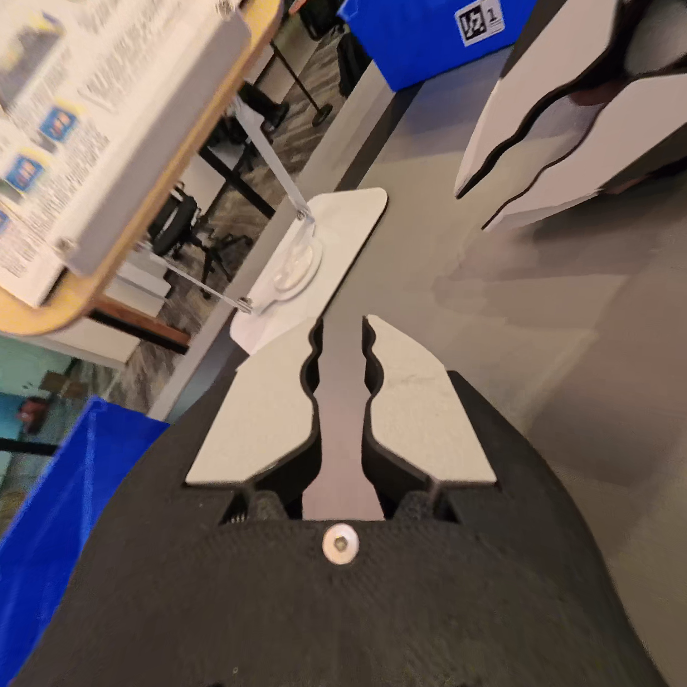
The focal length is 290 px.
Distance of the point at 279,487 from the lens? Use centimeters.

Around 6.8 centimeters.

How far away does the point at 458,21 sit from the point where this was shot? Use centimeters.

Around 27.6 centimeters.

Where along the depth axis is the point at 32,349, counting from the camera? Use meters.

Around 4.564 meters.

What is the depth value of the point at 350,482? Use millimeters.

Around 193 millimeters.

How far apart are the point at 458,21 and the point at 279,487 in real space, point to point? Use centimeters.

Around 42.0 centimeters.

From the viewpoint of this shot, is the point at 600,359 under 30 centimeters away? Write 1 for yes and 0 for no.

1

